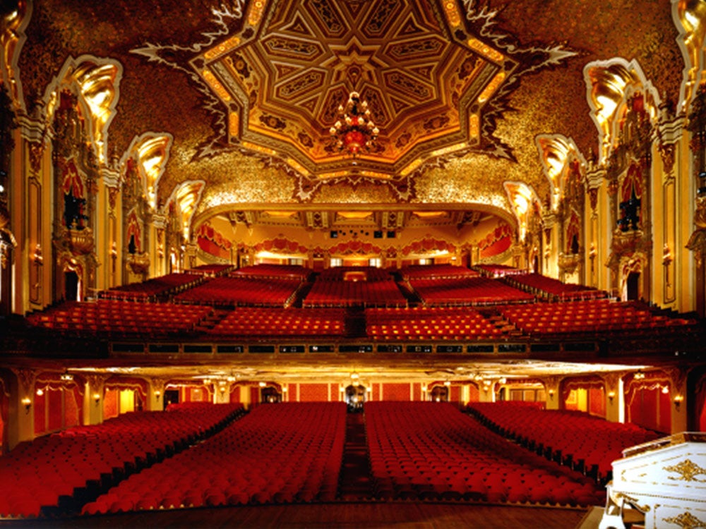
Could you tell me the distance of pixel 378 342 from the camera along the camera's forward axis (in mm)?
15578

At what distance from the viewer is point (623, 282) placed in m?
17.4

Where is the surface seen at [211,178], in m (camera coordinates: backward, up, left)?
(-25.94, 3.93, 6.42)

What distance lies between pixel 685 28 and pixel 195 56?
41.9 ft

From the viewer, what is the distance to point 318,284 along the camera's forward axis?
2666 centimetres

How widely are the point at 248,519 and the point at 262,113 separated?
61.4ft

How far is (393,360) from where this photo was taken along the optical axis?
15.4m

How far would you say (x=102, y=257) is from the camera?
1806cm

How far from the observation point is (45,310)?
13.9 meters

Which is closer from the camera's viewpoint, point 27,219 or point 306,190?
point 27,219

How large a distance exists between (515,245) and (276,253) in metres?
13.9

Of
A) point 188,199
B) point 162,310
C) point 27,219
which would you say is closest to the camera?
point 27,219

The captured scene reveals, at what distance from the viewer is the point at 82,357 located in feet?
42.2

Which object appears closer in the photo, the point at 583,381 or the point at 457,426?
the point at 457,426

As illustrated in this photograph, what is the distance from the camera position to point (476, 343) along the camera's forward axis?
15.4m

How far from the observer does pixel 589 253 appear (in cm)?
2009

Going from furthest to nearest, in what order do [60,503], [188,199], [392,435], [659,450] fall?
[188,199] > [392,435] > [60,503] > [659,450]

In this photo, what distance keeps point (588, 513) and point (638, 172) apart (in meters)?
13.2

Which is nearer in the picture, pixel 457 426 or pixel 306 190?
pixel 457 426

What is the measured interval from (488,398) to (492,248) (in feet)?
45.7

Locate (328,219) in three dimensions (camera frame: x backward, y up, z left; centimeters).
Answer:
(-3372, 269, 144)

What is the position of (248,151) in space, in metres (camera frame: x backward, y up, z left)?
(-23.81, 4.72, 4.37)

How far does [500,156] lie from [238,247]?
16576 mm
